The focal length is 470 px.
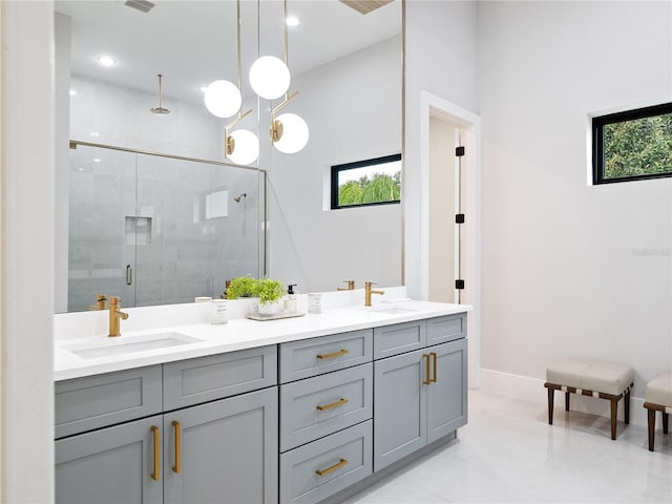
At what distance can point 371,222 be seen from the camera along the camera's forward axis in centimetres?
307

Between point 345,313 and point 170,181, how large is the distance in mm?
1128

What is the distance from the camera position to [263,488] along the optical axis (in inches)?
70.3

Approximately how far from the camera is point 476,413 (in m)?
3.40

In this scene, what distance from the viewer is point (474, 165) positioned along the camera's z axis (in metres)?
3.90

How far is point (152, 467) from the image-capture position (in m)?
1.50

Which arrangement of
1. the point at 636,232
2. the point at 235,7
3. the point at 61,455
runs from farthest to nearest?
the point at 636,232 > the point at 235,7 > the point at 61,455

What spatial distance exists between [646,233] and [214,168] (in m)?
2.77

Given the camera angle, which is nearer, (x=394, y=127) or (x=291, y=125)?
(x=291, y=125)

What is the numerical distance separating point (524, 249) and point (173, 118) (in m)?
2.77

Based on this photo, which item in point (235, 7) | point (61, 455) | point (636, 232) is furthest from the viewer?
point (636, 232)

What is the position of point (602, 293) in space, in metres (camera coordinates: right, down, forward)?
(1.87, 0.29, 3.31)

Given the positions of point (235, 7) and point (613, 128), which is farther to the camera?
point (613, 128)

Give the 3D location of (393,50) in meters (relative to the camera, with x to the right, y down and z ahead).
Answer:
(0.38, -1.34, 3.14)

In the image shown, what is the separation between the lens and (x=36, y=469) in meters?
0.39

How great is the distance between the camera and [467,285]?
3.91 meters

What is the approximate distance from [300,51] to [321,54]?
148mm

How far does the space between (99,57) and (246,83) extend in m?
0.71

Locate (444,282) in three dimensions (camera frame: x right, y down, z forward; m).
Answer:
(0.99, 0.28, 4.32)

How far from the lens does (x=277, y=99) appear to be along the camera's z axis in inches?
100

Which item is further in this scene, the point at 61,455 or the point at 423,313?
the point at 423,313

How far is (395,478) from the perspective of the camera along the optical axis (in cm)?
241

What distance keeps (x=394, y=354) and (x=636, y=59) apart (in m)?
2.62
